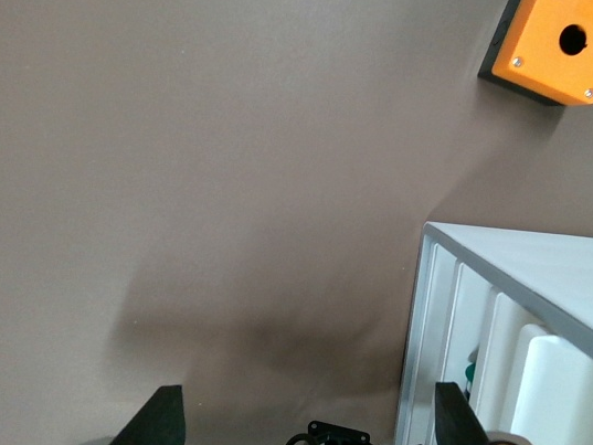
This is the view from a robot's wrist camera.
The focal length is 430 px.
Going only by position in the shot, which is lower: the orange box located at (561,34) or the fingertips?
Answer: The fingertips.
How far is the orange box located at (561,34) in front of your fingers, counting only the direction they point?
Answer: 18 cm.
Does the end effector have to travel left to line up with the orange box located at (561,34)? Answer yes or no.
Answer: No.
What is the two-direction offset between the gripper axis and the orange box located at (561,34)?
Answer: 18 cm right, 19 cm up.
